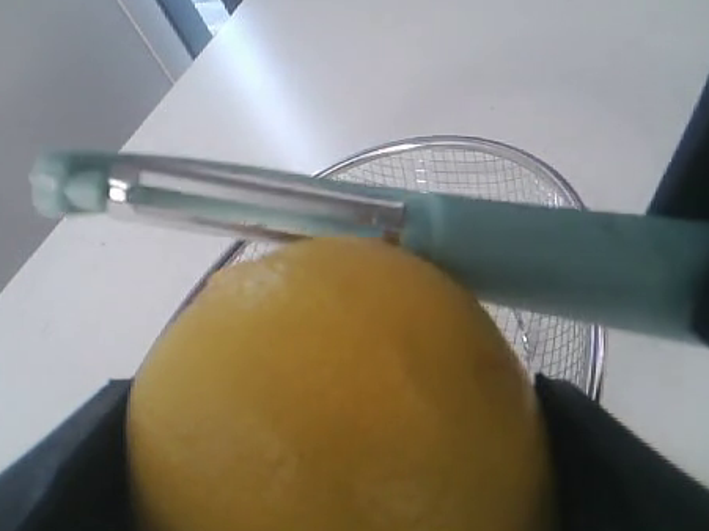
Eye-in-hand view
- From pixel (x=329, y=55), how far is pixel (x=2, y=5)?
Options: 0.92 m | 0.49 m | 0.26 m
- 0.49 m
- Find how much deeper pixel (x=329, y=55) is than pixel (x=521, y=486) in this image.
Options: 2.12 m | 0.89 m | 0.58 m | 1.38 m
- 0.58 m
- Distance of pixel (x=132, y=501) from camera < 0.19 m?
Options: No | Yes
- Yes
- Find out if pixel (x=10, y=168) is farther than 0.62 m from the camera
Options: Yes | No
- Yes
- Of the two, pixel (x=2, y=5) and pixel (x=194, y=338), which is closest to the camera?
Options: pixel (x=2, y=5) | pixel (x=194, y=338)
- pixel (x=194, y=338)
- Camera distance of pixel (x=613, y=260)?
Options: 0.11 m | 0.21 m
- 0.11 m
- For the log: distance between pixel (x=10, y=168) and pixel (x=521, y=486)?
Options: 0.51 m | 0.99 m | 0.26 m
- 0.99 m
